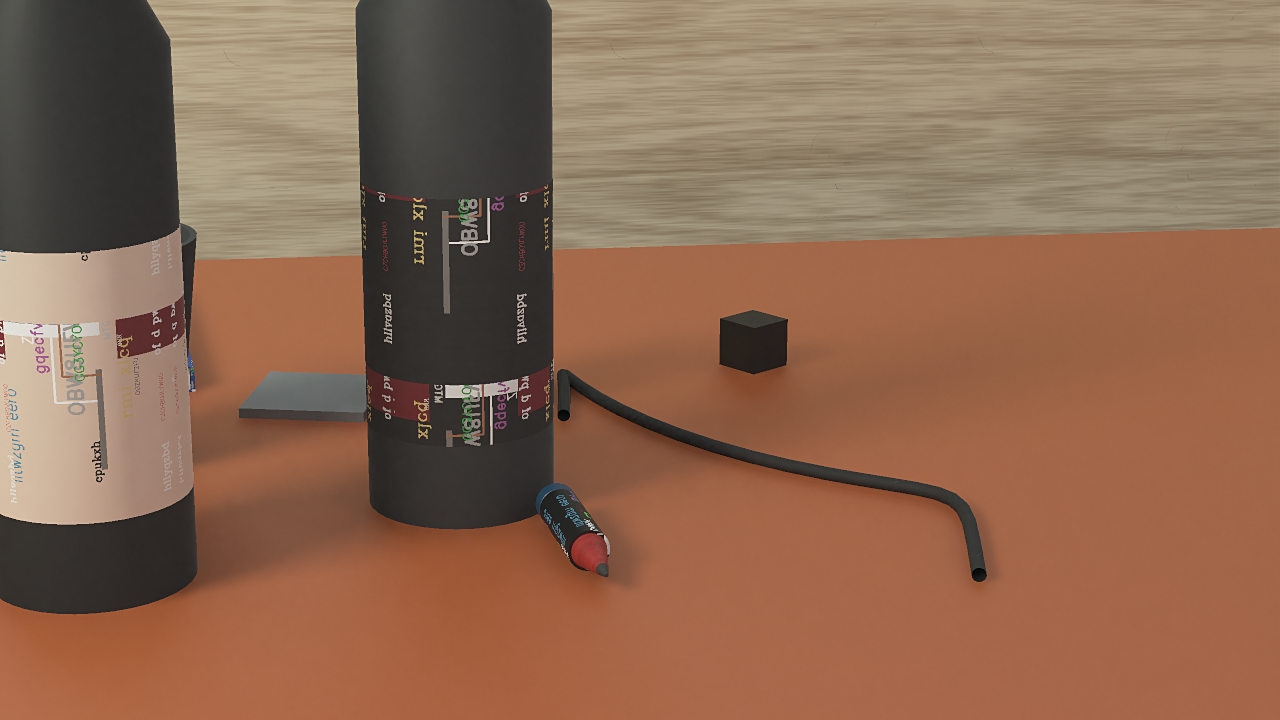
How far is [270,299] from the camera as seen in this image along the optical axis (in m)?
1.442

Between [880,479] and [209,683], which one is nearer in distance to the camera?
[209,683]

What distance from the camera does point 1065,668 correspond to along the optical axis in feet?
3.007

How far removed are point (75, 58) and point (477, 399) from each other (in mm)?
246

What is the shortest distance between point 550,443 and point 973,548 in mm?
204

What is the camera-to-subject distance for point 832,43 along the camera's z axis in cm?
172.1

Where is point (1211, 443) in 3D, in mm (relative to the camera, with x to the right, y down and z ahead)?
(294, 43, 1185)

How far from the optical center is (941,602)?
0.980m

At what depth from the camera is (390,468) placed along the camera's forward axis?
1.064m

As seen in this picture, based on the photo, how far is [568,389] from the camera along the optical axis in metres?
1.247

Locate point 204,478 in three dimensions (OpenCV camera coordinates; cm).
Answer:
(-21.2, 5.8, 112.4)

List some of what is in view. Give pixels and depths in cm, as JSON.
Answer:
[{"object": "cube", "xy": [753, 341], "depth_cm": 129.0}, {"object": "marker", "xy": [574, 528], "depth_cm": 101.3}]

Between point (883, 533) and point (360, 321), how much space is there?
45.0 cm

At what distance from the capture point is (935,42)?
1.732 metres

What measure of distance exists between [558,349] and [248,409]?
0.206m

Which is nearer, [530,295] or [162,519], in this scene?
[162,519]

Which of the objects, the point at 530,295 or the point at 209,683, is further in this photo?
the point at 530,295

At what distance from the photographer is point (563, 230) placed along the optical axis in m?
1.731
